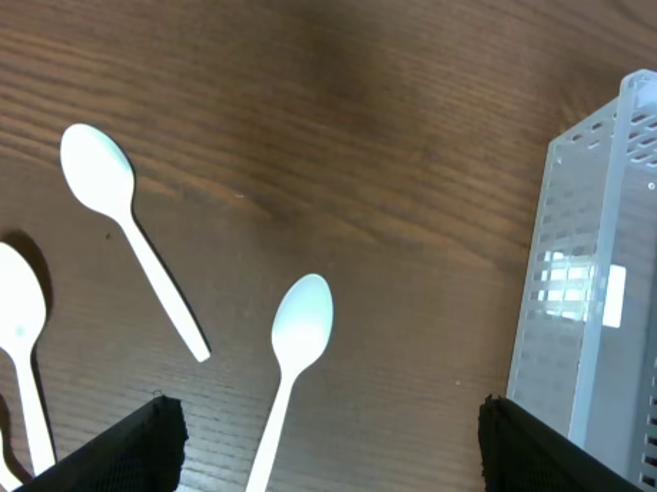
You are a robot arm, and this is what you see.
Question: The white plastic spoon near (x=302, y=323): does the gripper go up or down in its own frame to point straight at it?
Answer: Down.

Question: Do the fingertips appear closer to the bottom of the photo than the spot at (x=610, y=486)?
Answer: No.

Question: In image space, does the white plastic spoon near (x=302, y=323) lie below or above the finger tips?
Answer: Above.

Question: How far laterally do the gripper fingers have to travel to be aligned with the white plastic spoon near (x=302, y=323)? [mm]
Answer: Left: 15mm.

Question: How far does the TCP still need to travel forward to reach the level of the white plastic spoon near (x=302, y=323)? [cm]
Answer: 18.2cm.

